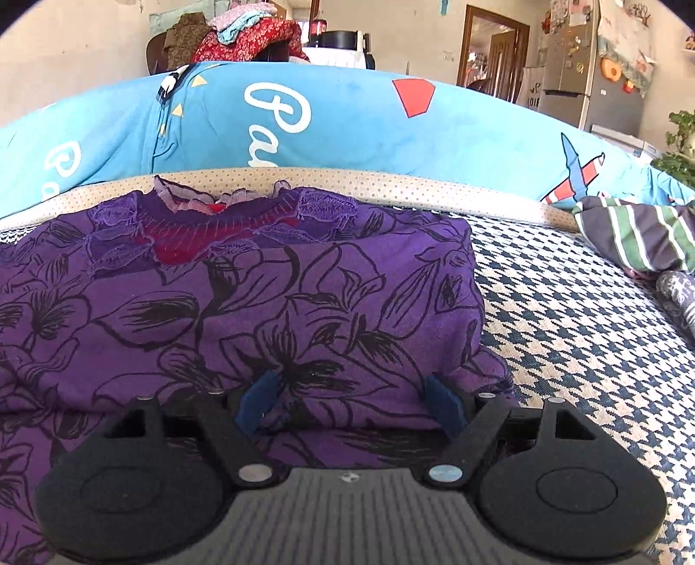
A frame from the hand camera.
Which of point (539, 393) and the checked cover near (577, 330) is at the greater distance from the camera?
The checked cover near (577, 330).
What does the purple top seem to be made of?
It seems to be made of soft fabric with lacy trim around the neckline.
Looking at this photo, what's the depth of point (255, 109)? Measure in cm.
Roughly 32.3 cm.
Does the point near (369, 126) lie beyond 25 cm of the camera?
Yes.
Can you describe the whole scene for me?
A purple top with black floral outlines is laid out on a surface with a dark and light patterned cover, with the black gripper in front of it. Behind it runs a light blue fabric barrier with white lettering and colourful shapes. Farther back there is a pile of clothes, a doorway, a fridge and a green plant.
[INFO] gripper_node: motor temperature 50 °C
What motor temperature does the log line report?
The log line reports a motor temperature of 50 °C.
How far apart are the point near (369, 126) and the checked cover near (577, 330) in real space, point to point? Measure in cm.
Roughly 31.5 cm.
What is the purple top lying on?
A dark and light patterned cover
